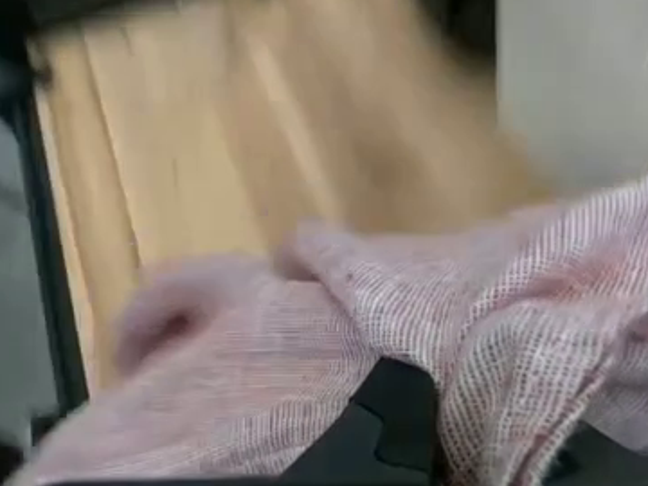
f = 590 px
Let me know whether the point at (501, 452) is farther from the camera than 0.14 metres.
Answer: No.
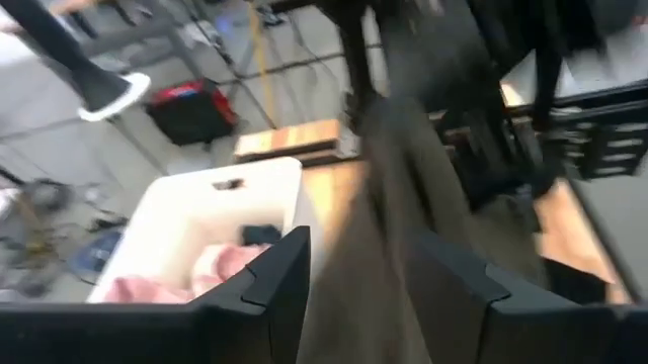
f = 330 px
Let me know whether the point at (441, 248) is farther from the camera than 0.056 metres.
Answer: Yes.
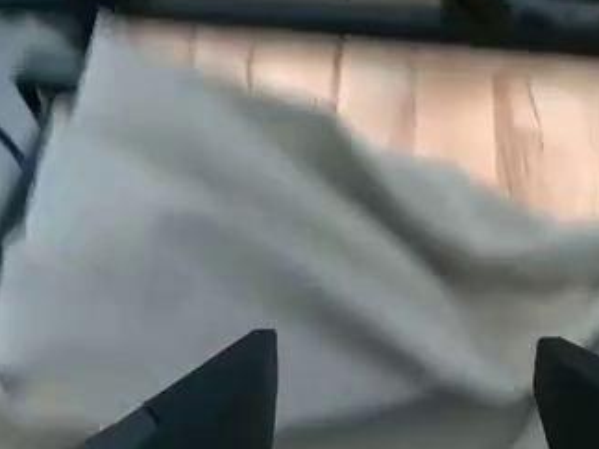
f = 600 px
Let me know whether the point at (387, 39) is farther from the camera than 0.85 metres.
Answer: No.
